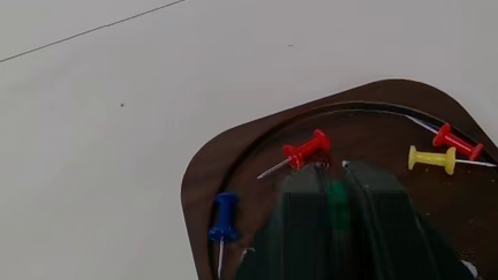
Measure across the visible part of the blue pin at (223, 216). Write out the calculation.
Actual size ≈ 1.9 cm
Opposite edges: (223, 241), (224, 193)
Size in pixels = √((224 - 223)² + (241 - 193)²) = 48 px
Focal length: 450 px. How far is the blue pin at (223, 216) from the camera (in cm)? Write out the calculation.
Distance from the camera = focal length · actual size / size in pixels = 450 · 1.9 / 48 = 17.8 cm
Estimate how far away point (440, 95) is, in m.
0.204
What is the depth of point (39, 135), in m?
0.218
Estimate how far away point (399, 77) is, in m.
0.226
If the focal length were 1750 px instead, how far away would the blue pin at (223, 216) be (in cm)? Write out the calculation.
Distance from the camera = focal length · actual size / size in pixels = 1750 · 1.9 / 48 = 69.3 cm
